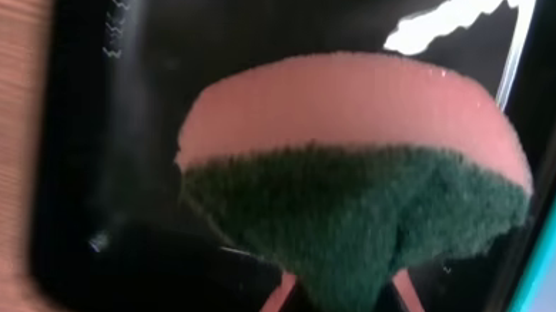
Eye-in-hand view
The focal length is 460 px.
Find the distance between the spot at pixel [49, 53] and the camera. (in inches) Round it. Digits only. 7
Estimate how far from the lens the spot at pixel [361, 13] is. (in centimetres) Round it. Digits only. 19
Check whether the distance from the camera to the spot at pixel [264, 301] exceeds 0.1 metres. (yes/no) Yes
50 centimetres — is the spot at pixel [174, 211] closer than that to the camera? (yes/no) Yes
